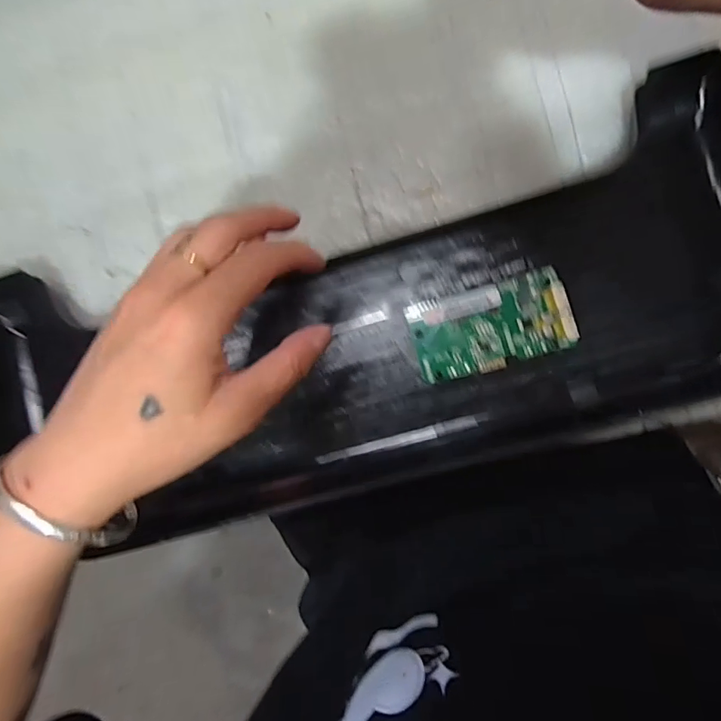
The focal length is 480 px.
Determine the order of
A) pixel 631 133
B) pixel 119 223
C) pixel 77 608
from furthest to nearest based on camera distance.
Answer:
pixel 77 608
pixel 119 223
pixel 631 133

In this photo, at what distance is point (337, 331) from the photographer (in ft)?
1.009

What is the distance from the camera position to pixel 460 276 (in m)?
0.298

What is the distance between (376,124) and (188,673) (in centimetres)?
121.2

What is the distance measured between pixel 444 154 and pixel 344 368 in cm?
15.5

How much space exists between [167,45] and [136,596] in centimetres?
103.9

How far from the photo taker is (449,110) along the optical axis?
12.33 inches

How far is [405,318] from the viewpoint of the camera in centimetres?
30.1

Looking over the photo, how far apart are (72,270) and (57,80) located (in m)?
0.138

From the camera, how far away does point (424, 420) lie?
30.1cm

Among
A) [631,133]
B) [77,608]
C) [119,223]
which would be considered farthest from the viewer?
[77,608]

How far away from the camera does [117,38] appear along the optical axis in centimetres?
33.8

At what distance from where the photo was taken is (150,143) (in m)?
0.332

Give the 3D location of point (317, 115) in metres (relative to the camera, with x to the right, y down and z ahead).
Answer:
(-0.029, -0.166, 0.323)

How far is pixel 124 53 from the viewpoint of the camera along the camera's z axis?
1.100 feet

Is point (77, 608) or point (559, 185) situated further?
point (77, 608)

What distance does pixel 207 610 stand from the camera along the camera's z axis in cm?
111.5

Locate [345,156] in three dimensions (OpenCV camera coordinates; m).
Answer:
(-0.010, -0.136, 0.319)

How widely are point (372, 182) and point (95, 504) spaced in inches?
9.64

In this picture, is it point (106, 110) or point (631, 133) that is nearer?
point (631, 133)

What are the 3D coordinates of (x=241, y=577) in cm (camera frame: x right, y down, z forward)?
(-28.5, 52.7, 116.8)

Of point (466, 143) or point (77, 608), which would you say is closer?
point (466, 143)

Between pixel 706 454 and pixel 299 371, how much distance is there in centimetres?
98.3
